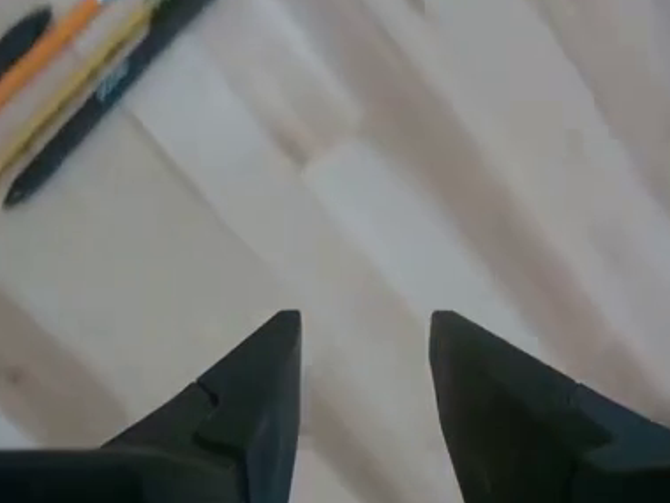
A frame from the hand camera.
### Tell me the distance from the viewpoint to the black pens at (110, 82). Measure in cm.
24.8 cm

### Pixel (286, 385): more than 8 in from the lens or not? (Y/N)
N

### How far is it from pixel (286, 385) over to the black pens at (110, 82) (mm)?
213 mm

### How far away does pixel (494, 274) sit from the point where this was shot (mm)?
317 mm

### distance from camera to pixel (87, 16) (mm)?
247 mm

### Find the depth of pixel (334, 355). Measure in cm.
29.8 cm

